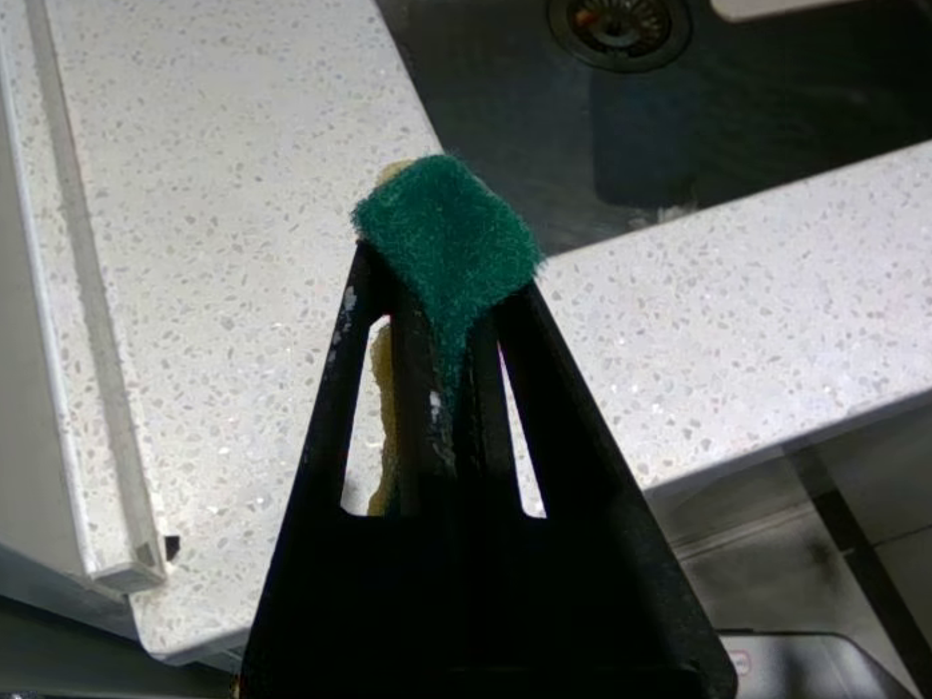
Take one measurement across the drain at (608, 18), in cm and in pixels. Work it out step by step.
Actual size ≈ 11.5 cm
Opposite edges: (549, 18), (688, 18)
Size in the image = 688 - 549 = 139 px
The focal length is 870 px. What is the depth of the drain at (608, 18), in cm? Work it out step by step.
Depth = focal length · actual size / size in the image = 870 · 11.5 / 139 = 72.0 cm
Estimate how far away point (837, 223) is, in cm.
35.3
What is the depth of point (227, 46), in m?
0.415
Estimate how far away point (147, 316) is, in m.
0.346
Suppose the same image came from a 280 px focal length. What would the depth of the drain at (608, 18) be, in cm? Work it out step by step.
Depth = focal length · actual size / size in the image = 280 · 11.5 / 139 = 23.2 cm
